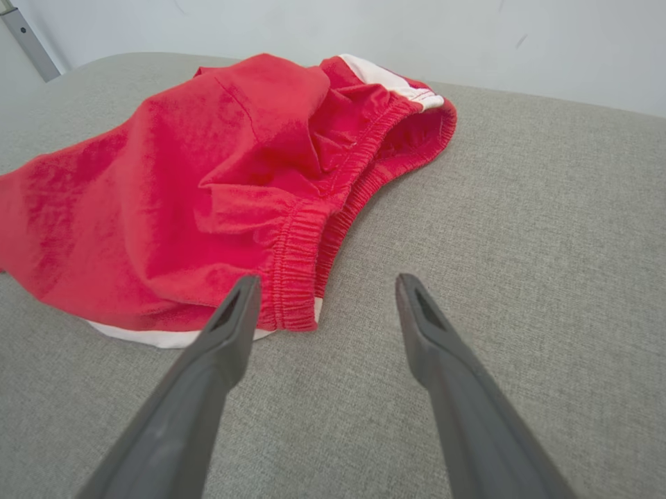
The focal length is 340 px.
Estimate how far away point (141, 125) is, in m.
0.179
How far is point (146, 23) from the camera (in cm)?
63.2
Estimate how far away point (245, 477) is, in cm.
13.4
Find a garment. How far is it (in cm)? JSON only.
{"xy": [193, 194], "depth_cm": 16.8}
